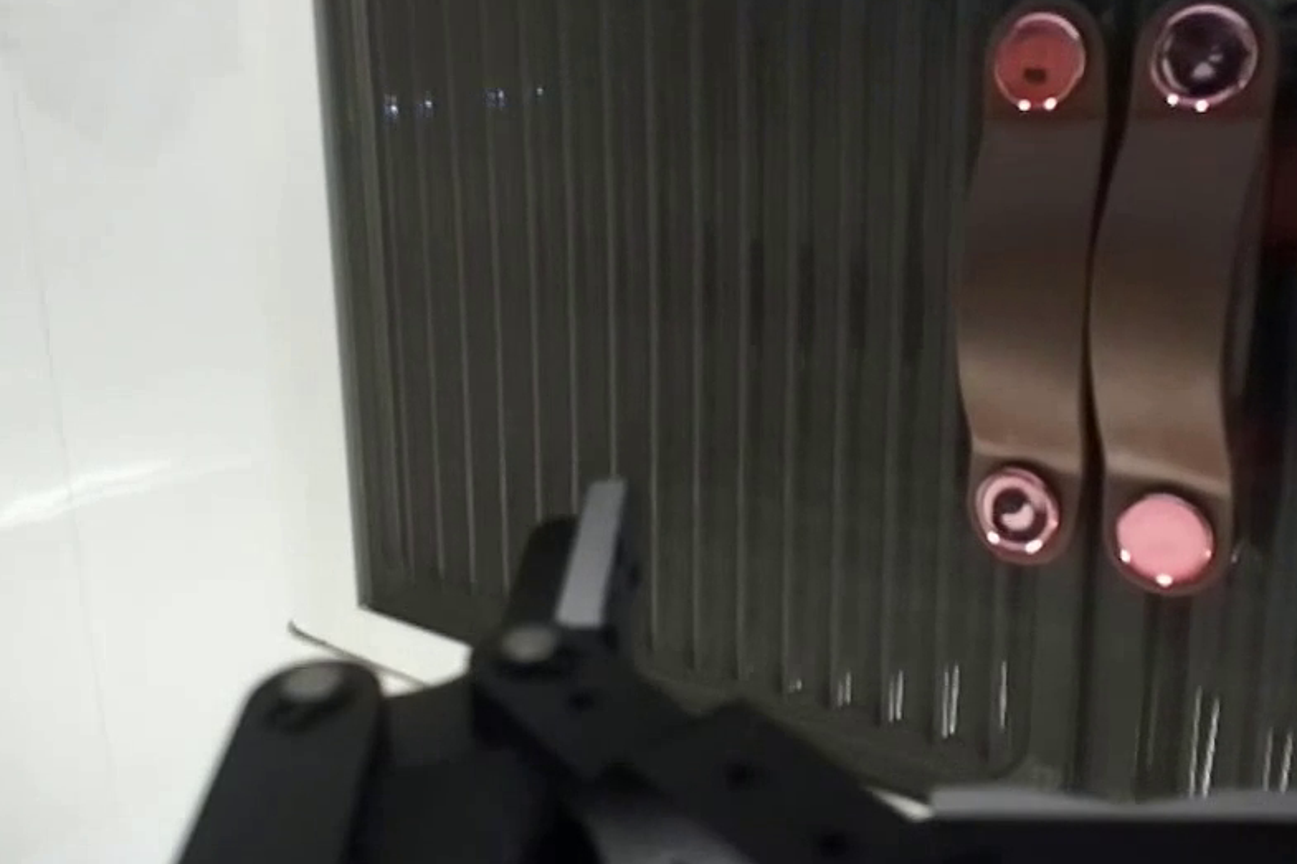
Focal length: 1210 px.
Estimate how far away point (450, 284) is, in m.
0.29
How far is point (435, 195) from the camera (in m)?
0.29
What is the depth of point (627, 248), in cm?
26.2
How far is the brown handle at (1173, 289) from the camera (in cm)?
17.2
